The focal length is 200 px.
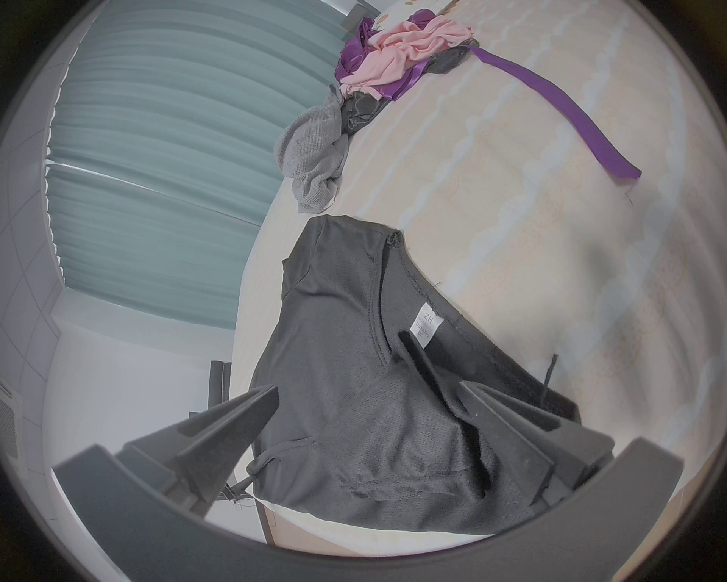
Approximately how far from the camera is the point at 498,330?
0.311 feet

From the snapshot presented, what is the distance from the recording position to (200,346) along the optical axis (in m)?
1.941

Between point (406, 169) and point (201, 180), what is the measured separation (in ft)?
5.590

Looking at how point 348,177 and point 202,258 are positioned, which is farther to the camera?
point 202,258

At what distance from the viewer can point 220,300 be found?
6.497 ft

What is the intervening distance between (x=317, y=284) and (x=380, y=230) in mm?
113

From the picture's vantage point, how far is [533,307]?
8.3 centimetres

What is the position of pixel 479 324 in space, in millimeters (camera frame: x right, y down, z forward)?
(68, 19, 105)

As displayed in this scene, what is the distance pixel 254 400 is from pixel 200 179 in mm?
1784

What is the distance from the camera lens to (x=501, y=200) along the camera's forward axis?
0.348ft

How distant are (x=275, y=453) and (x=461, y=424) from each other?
0.340 m

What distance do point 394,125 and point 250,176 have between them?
146.7cm

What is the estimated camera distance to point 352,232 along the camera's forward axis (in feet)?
0.703

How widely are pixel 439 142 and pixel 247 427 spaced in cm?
25.5

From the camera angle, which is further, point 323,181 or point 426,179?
point 323,181

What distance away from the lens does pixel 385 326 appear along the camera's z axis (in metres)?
0.162

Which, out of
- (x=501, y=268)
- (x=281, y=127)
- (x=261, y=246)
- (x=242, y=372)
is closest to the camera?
(x=501, y=268)

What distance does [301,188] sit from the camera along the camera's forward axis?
29.3cm

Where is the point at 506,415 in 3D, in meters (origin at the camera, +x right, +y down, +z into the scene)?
(0.051, 0.044, 0.053)

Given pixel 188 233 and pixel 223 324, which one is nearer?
pixel 188 233

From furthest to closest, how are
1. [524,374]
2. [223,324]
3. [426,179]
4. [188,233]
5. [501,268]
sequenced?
1. [223,324]
2. [188,233]
3. [426,179]
4. [501,268]
5. [524,374]

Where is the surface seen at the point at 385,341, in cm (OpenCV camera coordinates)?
(1.8, 4.1, 15.6)

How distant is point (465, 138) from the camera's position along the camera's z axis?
13.4 cm
